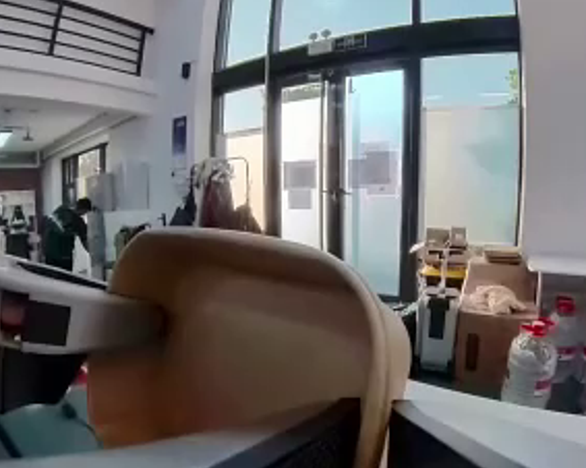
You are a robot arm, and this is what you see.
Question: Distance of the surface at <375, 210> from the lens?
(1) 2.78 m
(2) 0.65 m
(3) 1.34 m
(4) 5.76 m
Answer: 1

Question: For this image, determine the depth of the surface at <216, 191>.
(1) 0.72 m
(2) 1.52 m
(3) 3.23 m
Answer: 3

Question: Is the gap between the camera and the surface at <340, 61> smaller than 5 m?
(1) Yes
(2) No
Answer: 1

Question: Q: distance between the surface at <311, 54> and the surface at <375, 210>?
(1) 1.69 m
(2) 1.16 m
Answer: 1

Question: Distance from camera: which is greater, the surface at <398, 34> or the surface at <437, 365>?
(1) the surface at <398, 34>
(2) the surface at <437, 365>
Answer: 1

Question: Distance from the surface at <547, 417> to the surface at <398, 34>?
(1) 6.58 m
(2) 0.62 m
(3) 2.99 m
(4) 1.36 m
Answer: 3

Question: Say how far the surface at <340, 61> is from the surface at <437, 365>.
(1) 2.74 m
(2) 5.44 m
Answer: 1

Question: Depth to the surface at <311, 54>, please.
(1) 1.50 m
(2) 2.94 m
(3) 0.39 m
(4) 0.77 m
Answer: 2

